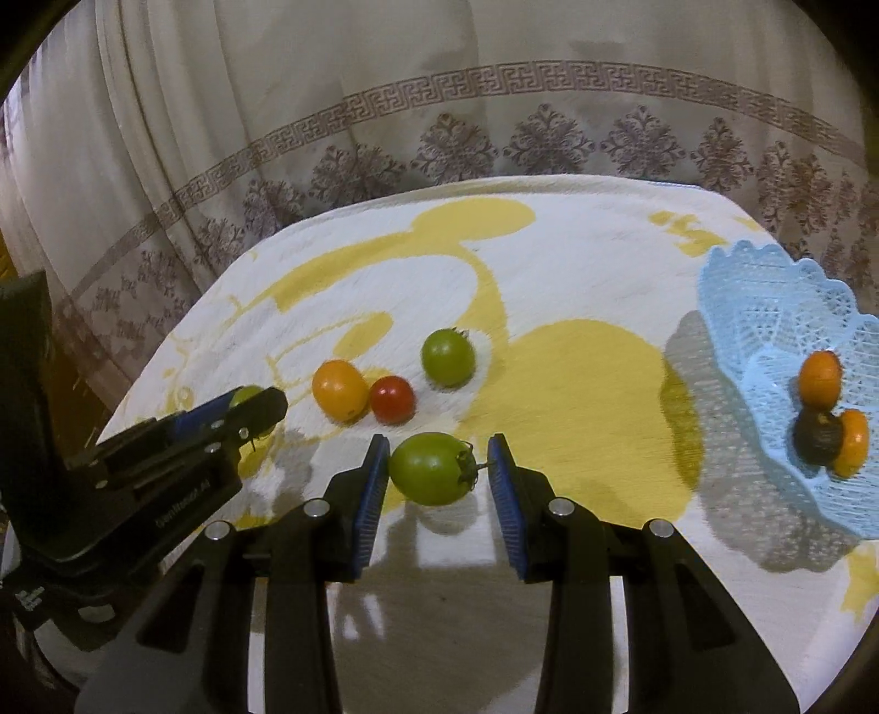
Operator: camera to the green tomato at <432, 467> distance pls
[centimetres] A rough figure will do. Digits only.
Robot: 11
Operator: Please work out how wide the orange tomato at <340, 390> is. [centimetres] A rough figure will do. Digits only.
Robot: 4
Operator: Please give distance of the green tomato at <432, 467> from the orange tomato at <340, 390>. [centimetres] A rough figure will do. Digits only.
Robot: 11
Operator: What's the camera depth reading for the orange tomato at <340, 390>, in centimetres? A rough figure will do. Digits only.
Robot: 20
